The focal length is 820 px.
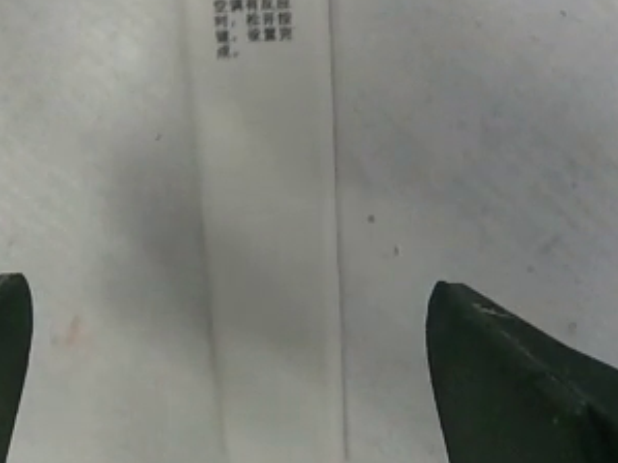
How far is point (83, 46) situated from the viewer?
0.163m

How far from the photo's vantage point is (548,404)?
0.312 ft

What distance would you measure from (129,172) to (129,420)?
64mm

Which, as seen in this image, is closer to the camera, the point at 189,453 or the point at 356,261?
the point at 356,261

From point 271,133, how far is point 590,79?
6.3 cm

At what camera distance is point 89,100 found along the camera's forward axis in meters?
0.168

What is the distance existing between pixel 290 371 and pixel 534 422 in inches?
3.76

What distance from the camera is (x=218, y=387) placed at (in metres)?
0.192

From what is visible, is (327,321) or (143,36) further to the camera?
(327,321)

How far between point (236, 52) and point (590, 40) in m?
0.068

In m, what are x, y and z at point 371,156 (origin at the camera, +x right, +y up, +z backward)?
(0.012, 0.016, -0.170)

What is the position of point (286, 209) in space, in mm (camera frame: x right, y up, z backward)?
(-5, 5, -174)

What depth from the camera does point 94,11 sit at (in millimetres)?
161

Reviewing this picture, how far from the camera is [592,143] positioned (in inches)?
6.55

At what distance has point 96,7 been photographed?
16.0 centimetres

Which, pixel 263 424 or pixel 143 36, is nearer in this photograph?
pixel 143 36

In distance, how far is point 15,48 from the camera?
6.46 inches

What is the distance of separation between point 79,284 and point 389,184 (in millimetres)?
74

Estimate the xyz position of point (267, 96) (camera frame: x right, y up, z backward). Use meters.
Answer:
(-0.009, 0.027, -0.164)

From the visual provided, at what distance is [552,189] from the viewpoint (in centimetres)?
17.1

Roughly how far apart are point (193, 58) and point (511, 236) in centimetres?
7.6
